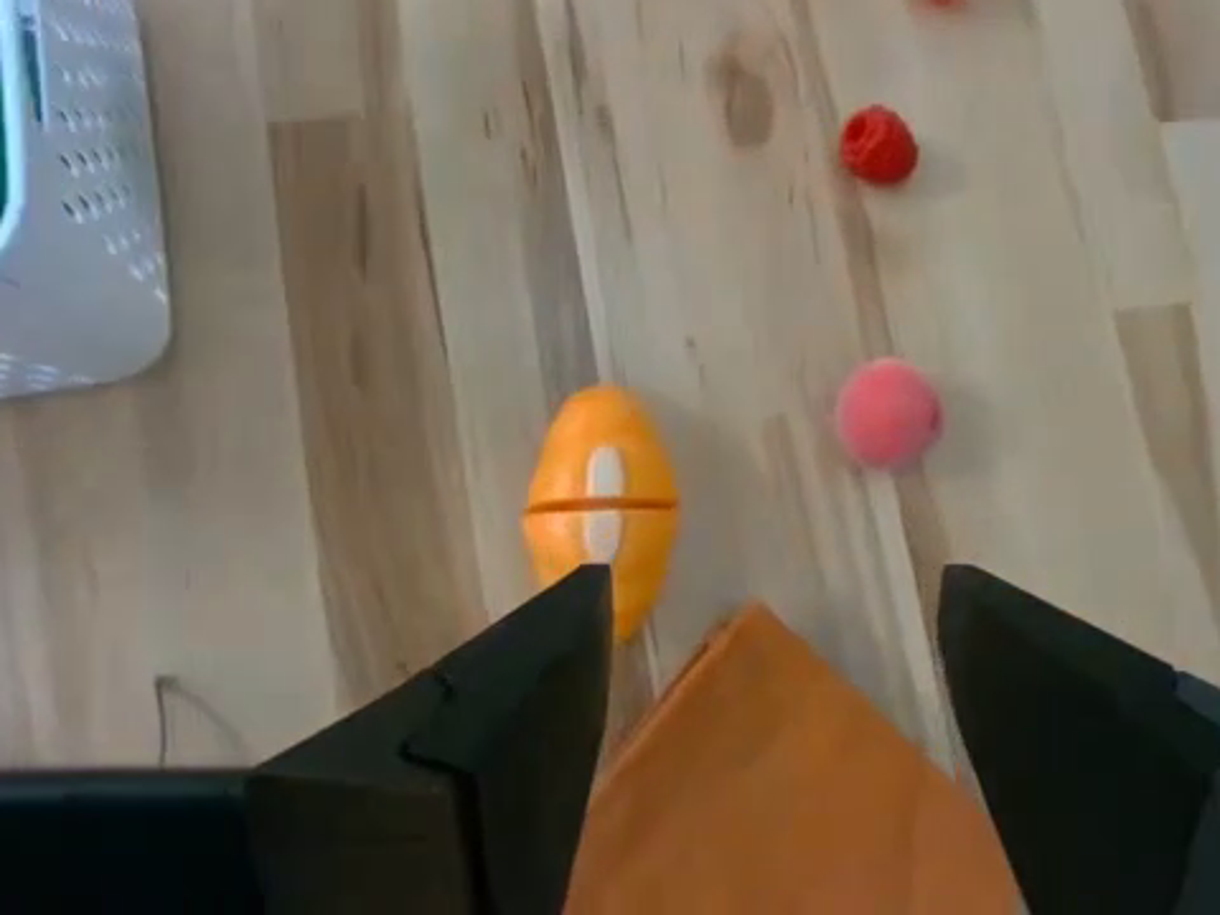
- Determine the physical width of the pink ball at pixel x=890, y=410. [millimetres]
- 32mm
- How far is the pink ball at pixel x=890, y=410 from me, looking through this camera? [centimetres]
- 24.3cm
